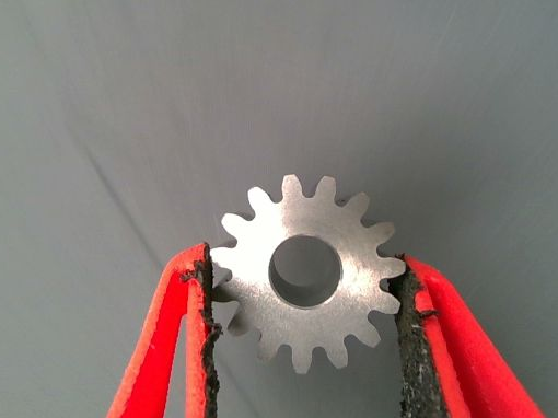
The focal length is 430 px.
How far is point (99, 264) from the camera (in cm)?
18.7
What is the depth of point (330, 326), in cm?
8.4
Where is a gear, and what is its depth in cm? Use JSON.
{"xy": [303, 326], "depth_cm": 8.4}
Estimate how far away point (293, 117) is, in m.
0.175
